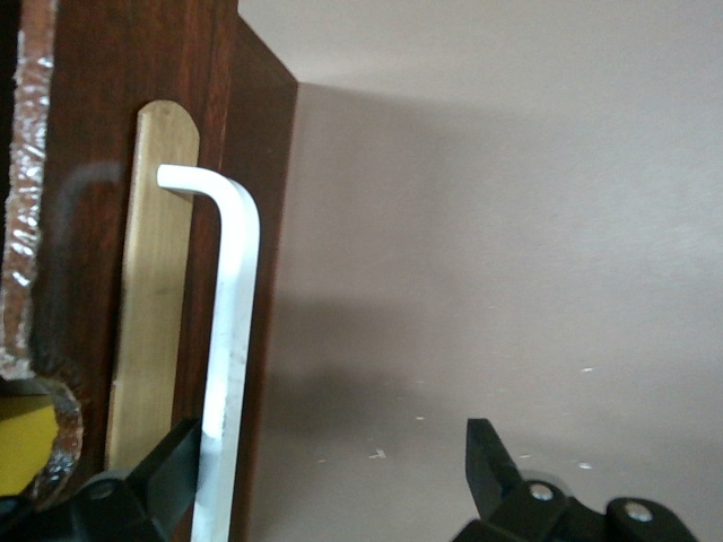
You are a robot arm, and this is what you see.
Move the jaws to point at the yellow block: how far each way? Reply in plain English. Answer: Move the gripper 9.3 centimetres left and 1.8 centimetres up.
